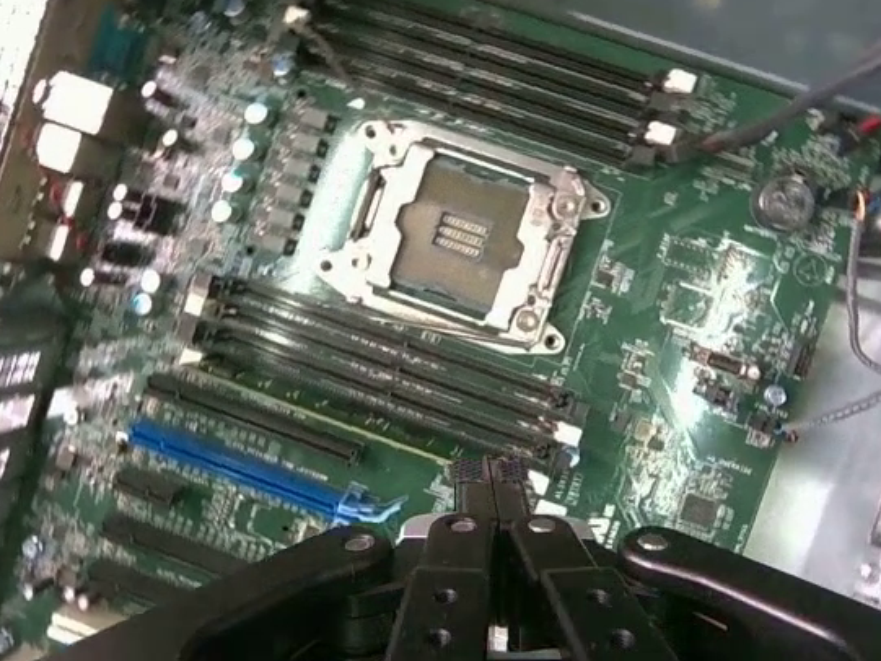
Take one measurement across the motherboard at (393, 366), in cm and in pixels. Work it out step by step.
Real size: about 29.1 cm
Opposite edges: (77, 267), (765, 483)
Apparent size = sqrt((765 - 77)^2 + (483 - 267)^2) = 721 px
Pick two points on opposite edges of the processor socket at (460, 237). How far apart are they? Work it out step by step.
Real size: about 8.4 cm
Opposite edges: (357, 207), (562, 268)
Apparent size = sqrt((562 - 357)^2 + (268 - 207)^2) = 214 px
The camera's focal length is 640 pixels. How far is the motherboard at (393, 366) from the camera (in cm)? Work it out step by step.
Depth = focal length * real size / apparent size = 640 * 29.1 / 721 = 25.8 cm
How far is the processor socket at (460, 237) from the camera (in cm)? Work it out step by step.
Depth = focal length * real size / apparent size = 640 * 8.4 / 214 = 25.1 cm
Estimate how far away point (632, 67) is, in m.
0.251
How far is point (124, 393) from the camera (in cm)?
26.6
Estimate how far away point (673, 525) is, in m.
0.247
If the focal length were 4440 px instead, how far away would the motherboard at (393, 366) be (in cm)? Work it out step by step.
Depth = focal length * real size / apparent size = 4440 * 29.1 / 721 = 179.2 cm
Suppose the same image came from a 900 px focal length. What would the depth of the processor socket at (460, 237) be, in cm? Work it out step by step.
Depth = focal length * real size / apparent size = 900 * 8.4 / 214 = 35.3 cm
